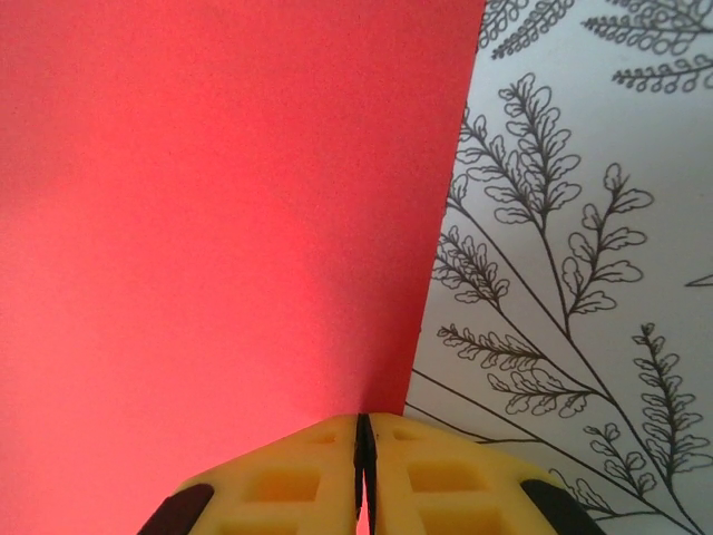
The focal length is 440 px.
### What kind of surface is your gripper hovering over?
A flat surface with a printed leafy pattern, partly covered

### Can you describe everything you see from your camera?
A plain red sheet fills the left and middle of my view, with its edge running at a slight slant. To the right is a white surface printed with dark line drawings of leafy stems. The yellow fingers of my gripper are at the bottom.

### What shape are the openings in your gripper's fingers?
They are roughly rectangular with rounded corners.

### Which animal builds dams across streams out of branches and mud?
The beaver

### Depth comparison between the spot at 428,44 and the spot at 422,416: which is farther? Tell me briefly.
the spot at 422,416

